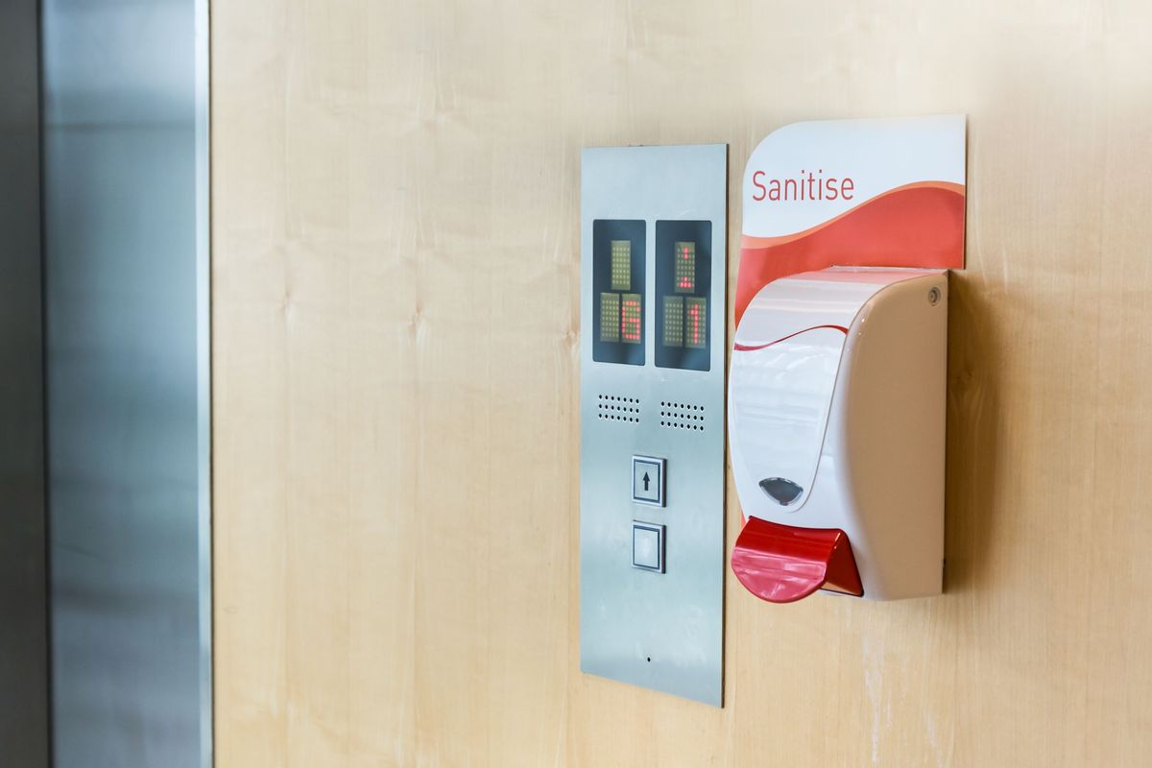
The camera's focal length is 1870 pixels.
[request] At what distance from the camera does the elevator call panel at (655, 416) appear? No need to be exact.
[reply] 5 ft
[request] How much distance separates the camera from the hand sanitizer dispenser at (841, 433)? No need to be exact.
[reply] 4 ft
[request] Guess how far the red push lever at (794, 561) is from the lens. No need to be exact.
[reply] 4 ft
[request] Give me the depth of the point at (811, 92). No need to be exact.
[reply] 4 ft
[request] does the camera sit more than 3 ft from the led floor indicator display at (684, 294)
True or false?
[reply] true
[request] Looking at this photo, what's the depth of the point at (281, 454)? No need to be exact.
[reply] 5 ft
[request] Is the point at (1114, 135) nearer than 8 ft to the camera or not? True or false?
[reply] true
